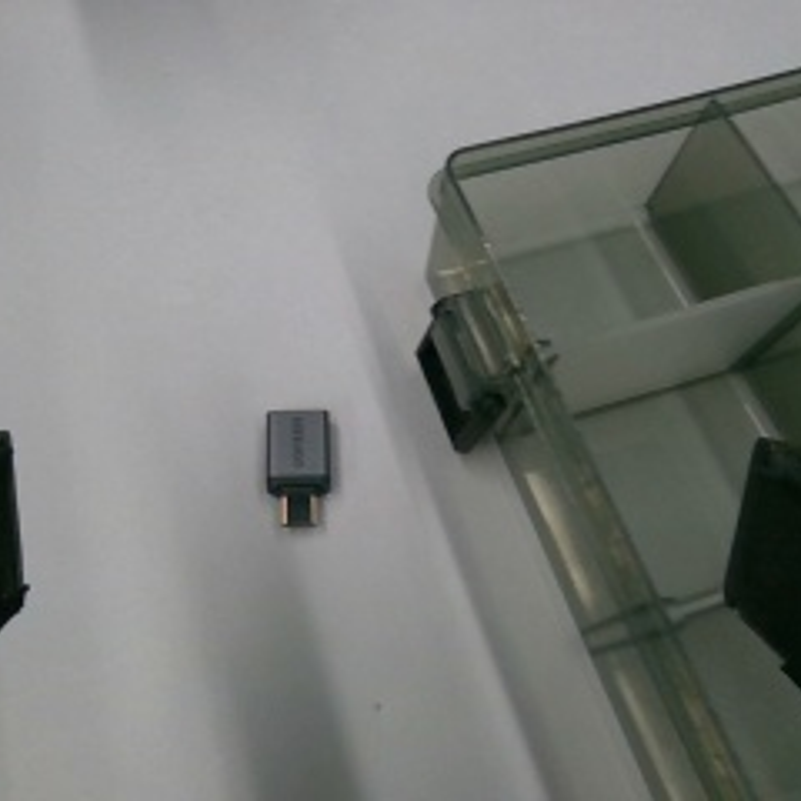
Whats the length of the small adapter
26 millimetres
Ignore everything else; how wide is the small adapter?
13 millimetres
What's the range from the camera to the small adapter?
164 millimetres
